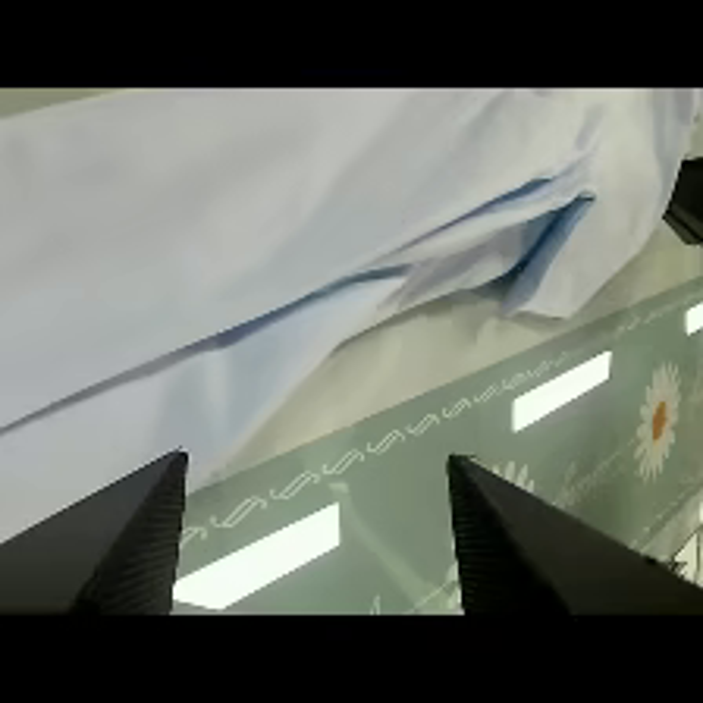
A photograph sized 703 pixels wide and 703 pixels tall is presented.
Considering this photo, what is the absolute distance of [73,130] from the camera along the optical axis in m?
0.248

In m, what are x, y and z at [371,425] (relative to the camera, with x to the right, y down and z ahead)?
(0.023, 0.032, 0.394)

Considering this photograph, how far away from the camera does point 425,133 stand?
38.5 cm

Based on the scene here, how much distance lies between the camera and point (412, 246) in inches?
15.38

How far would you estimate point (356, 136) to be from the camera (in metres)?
0.348

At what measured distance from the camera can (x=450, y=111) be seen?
0.397 m

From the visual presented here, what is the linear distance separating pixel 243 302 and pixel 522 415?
269 millimetres

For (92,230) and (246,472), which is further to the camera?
(246,472)

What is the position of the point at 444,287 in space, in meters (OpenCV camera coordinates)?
(0.065, -0.043, 0.420)

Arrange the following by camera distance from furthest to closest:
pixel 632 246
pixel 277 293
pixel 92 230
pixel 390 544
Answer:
pixel 632 246
pixel 390 544
pixel 277 293
pixel 92 230

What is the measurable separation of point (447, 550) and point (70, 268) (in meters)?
0.306

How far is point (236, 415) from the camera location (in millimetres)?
323

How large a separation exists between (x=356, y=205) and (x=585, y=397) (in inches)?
12.44

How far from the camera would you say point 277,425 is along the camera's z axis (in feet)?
1.121

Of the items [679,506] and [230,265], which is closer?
[230,265]

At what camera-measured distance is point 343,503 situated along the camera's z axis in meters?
0.386

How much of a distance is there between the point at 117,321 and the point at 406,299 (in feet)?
0.567

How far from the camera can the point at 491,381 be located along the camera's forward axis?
478 millimetres

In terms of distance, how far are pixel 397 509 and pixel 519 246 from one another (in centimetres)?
18.2

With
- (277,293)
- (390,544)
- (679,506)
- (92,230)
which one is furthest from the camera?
(679,506)

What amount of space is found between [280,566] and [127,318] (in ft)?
0.489

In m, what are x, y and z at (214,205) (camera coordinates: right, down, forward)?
(-0.044, -0.062, 0.295)

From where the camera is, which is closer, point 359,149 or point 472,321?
point 359,149
